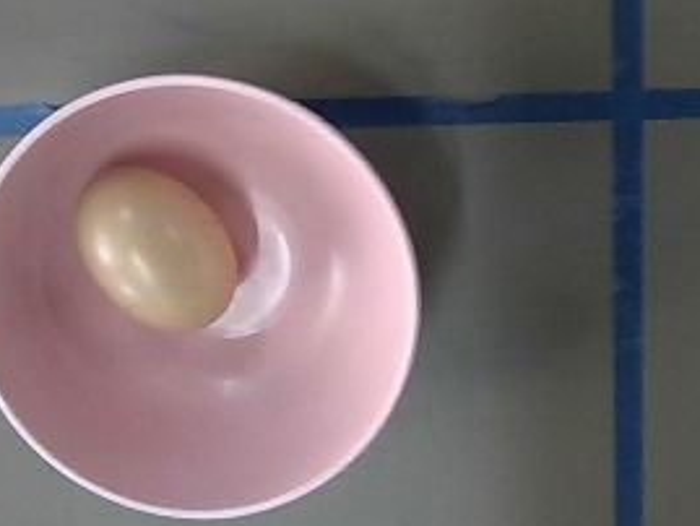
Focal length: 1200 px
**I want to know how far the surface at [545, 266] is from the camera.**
around 16.1 in

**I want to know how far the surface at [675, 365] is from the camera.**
around 16.2 in

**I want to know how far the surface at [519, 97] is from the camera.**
around 15.6 in

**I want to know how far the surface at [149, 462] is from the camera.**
around 14.7 in

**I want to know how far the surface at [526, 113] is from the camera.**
around 15.6 in

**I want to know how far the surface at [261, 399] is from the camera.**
around 15.3 in

